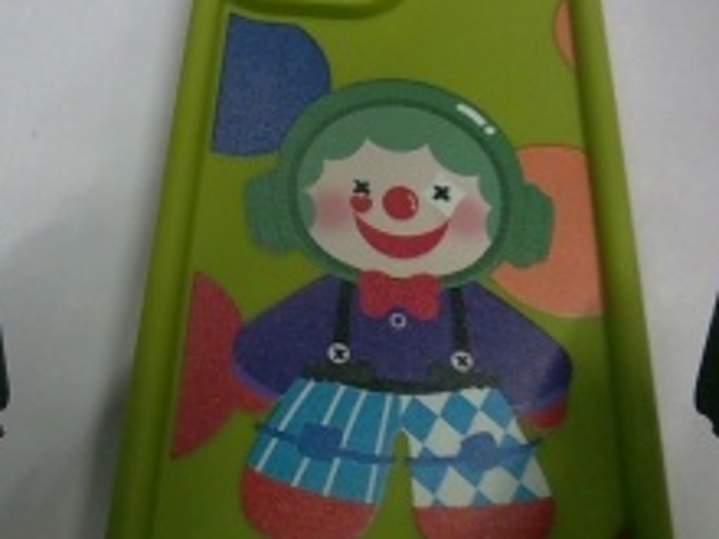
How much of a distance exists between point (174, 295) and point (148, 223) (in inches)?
0.84

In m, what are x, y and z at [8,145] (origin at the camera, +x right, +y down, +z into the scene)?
(-0.064, -0.023, 0.122)

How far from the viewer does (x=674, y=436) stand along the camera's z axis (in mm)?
117

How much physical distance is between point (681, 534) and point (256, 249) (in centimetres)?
7.6

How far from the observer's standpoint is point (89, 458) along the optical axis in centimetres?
10.5

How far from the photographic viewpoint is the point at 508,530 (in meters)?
0.099

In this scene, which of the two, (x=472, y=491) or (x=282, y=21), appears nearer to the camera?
(x=472, y=491)

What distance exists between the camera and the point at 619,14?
0.149m

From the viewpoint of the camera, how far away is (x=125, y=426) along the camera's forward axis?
9.8cm

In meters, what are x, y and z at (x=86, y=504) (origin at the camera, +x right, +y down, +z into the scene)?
(-0.041, 0.035, 0.103)

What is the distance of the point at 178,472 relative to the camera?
0.317ft

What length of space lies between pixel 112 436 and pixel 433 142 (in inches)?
2.76

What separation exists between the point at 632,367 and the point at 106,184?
0.298 ft

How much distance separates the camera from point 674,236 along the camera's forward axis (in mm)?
131

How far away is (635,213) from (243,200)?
0.230 feet

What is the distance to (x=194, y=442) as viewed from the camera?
0.098 meters

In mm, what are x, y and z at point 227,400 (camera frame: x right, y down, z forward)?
(-19, 19, 101)

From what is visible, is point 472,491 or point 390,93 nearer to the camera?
point 472,491

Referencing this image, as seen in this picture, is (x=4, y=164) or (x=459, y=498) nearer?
(x=459, y=498)

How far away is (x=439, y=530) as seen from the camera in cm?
9.8

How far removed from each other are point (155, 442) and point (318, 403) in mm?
24
